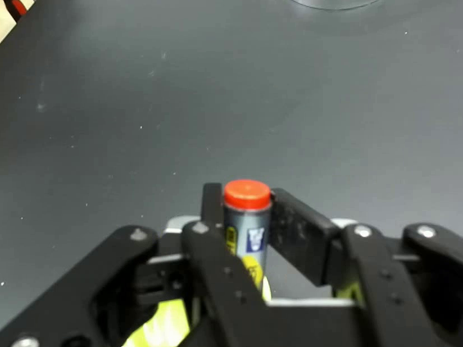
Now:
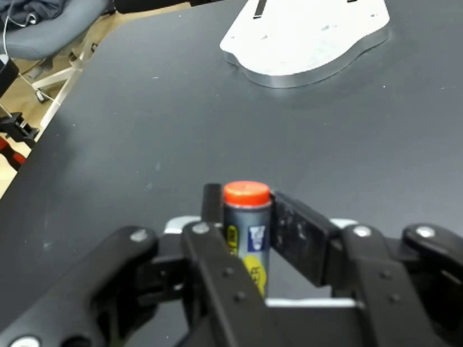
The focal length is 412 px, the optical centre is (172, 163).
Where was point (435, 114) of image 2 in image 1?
[441, 75]
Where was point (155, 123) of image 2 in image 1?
[170, 8]
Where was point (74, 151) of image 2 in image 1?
[80, 16]
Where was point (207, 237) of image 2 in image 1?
on the gripper
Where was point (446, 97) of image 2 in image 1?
[458, 61]
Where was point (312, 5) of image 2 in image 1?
out of view
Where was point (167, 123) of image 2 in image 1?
[182, 12]
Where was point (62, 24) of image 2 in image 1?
out of view
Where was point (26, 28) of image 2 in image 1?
out of view
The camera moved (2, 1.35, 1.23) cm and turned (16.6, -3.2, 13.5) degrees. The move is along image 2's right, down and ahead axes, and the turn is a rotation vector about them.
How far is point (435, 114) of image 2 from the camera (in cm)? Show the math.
In image 1: (441, 75)
Lens distortion: small
Without the rotation = (441, 75) rotated by (-16.6, 3.2, -13.5) degrees = (449, 131)
Parallax in y = 131 - 114 = 17 px
Pixels from centre = 131 - 163 = -32 px
Depth = (focal length * move down - pixels from centre * move ahead) / parallax = (412 * 1.35 - (-32) * 1.23) / 17 = (556.2 - (-39.36)) / 17 = 595.56 / 17 = 35.0 cm
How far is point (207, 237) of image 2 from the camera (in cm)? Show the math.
In image 1: it moves with the camera, so can't triangulate
Estimated depth ≈ 11.6 cm
